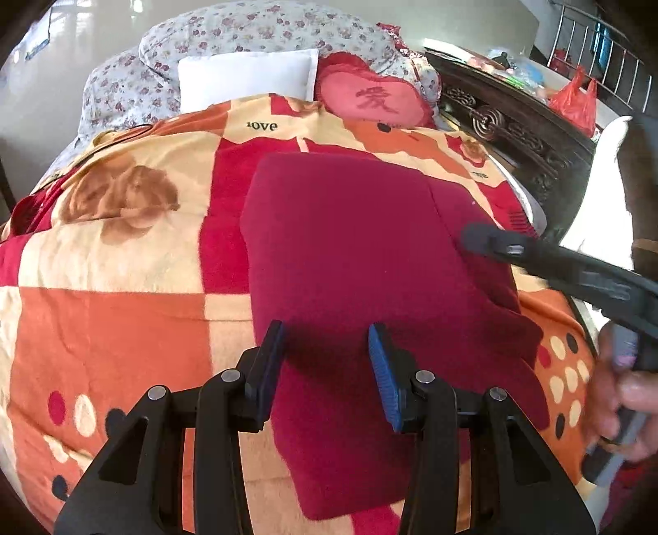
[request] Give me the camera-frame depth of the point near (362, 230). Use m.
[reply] 0.153 m
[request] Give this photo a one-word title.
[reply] Bedding
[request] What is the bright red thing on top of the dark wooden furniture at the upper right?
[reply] It looks like a red plastic bag.
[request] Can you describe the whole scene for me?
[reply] A dark red piece of fabric lies folded on a bed covered with an orange, cream and red patterned blanket. Pillows and a red cushion sit at the far end, next to a dark carved wooden piece of furniture. Black gripper jaws reach in from the bottom, and a hand holds another black device on the right.
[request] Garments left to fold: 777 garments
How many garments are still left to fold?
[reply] There are 777 garments left to fold.
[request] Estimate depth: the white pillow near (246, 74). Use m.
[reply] 0.505 m
